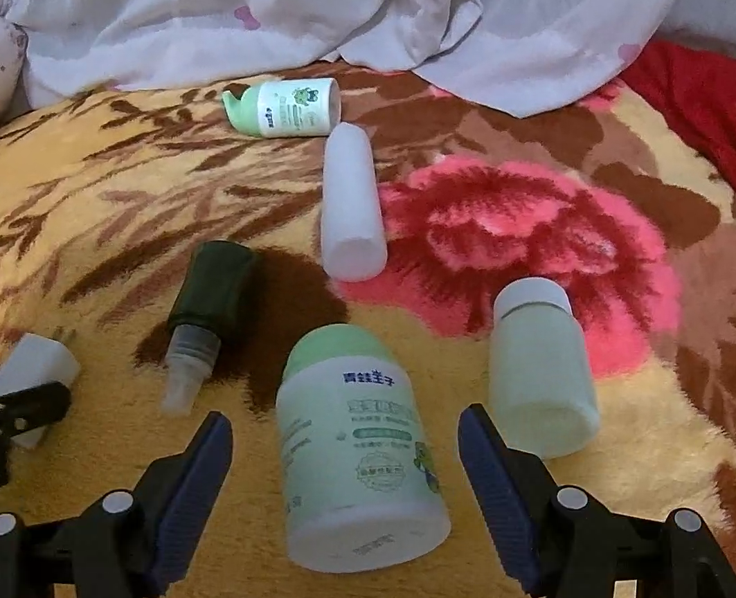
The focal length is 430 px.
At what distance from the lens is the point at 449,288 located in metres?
0.205

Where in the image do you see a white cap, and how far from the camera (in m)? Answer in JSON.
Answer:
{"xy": [532, 295], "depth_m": 0.165}

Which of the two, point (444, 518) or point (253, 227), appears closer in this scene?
point (444, 518)

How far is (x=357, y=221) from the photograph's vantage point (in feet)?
0.637

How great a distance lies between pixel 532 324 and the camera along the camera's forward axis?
153mm

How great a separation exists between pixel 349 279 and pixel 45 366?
0.513 feet

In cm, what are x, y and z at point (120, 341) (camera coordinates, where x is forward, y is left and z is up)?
(18.9, 12.4, -2.1)

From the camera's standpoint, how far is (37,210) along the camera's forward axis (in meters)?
0.263

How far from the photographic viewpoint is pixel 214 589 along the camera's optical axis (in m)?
0.108

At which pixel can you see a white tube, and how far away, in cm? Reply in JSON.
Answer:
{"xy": [351, 202], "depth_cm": 20.4}

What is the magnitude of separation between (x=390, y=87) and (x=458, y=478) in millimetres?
341

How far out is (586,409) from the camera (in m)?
0.126

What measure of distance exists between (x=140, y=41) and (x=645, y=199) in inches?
21.69

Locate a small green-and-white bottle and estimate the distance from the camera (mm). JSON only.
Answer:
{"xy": [284, 109], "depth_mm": 289}

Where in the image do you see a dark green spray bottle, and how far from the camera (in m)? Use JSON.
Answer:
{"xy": [205, 309], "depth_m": 0.179}

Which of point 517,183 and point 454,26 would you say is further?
point 454,26

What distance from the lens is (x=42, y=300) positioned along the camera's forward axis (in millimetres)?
205

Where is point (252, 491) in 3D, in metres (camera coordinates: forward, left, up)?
(0.140, 0.042, -0.070)

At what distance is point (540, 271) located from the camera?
211 millimetres

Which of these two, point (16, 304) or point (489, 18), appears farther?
point (489, 18)

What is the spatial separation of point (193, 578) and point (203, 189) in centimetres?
23.3
